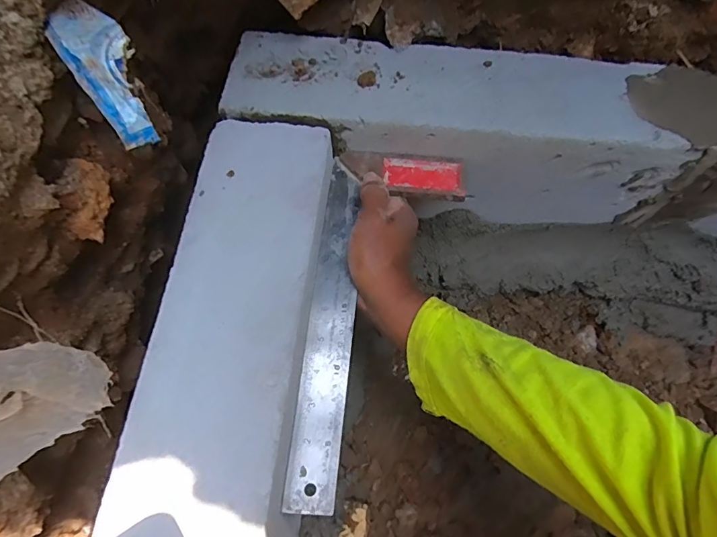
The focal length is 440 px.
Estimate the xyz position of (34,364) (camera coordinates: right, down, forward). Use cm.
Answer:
(-14.6, 4.4, 21.5)

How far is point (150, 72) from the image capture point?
0.346 m

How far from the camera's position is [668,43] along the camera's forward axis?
40.3 centimetres

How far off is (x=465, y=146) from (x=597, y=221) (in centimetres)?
21.9

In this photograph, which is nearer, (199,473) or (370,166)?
(199,473)

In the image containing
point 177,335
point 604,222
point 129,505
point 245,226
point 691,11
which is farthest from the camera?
point 604,222

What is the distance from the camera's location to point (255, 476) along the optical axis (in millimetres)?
282

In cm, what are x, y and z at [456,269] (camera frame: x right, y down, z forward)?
(12.0, 0.1, 52.5)

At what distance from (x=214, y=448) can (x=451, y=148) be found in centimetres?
30.7

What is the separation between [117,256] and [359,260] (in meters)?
0.189

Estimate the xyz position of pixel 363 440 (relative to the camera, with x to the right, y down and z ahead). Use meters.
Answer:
(0.007, 0.191, 0.494)

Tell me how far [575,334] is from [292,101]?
0.424 m

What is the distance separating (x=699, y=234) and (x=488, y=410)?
1.369 ft

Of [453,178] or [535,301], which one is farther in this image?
[535,301]

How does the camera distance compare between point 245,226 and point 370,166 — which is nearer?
point 245,226

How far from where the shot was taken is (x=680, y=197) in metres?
0.436

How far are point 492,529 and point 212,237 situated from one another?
1.440ft

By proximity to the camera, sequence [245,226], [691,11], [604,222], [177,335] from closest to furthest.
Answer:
[177,335], [245,226], [691,11], [604,222]

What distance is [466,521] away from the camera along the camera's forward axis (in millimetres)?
489

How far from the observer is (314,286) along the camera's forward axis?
0.374m

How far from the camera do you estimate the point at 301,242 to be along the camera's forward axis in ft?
1.111

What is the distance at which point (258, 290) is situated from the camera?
0.329 metres

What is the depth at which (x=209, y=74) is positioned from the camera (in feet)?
1.434
